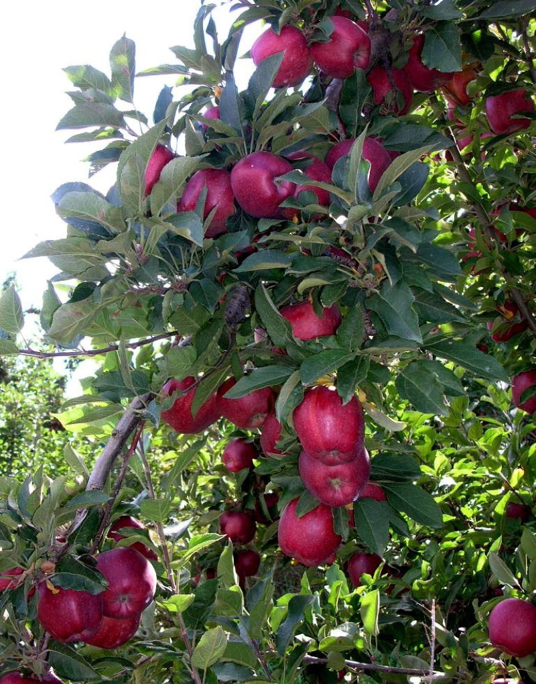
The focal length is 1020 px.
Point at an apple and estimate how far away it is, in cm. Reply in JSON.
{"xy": [329, 425], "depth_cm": 110.8}
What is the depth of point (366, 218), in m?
1.05
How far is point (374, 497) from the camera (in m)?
1.22
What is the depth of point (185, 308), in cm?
115.3
